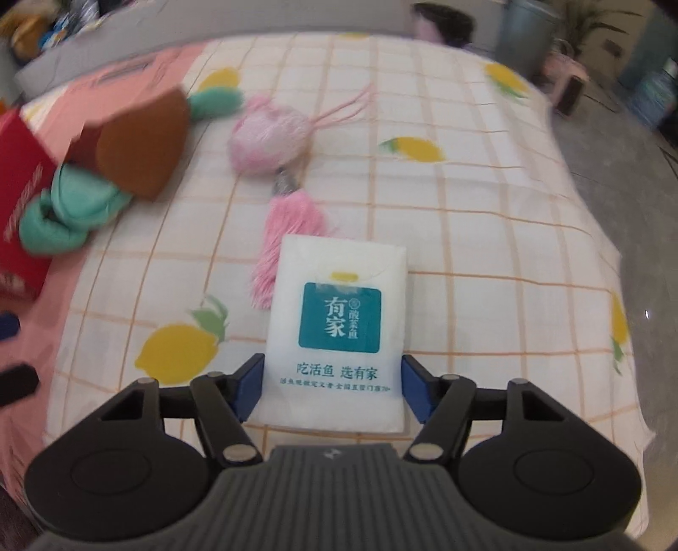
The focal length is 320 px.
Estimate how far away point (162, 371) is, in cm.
16.2
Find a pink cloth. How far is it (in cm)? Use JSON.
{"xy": [123, 84], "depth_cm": 28.4}
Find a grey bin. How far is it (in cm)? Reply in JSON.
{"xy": [526, 48], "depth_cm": 86.3}
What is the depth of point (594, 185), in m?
0.768
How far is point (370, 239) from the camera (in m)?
0.194
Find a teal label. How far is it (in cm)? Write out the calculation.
Pixel: (340, 316)
Endpoints: (301, 314), (380, 322)
Size in pixels = sqrt((380 - 301)^2 + (322 - 314)^2) = 79 px
Real size ≈ 3.5 cm
Distance = focal length * real size / size in pixels = 320 * 3.5 / 79 = 14.2 cm
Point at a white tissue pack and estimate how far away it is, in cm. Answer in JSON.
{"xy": [335, 343], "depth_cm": 13.5}
